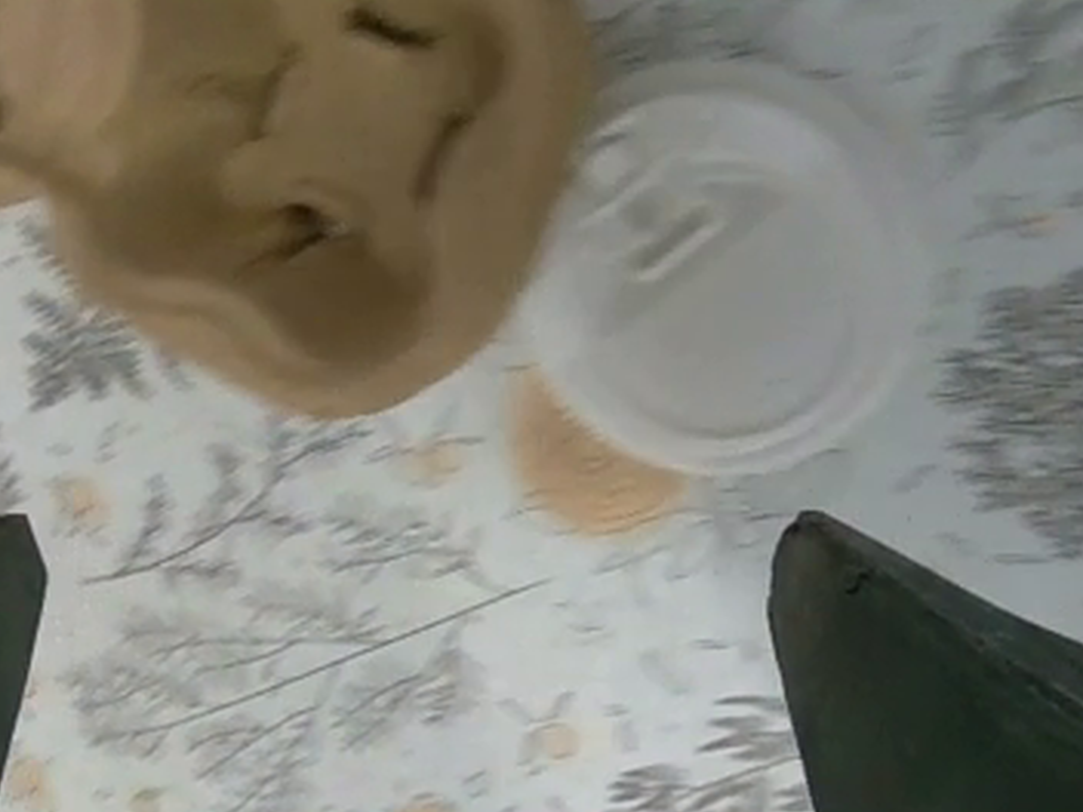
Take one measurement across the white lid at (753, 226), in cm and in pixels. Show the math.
Actual size ≈ 8.8 cm
Endpoints: (665, 463), (808, 80)
Size in the image = √((808 − 665)² + (463 − 80)²) = 409 px
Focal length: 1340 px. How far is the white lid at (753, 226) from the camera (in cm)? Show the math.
Depth = focal length × actual size ÷ size in the image = 1340 × 8.8 ÷ 409 = 28.8 cm
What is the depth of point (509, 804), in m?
0.341
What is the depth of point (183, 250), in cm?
28.7
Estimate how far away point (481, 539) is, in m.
0.331
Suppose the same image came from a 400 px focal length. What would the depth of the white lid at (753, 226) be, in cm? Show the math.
Depth = focal length × actual size ÷ size in the image = 400 × 8.8 ÷ 409 = 8.6 cm
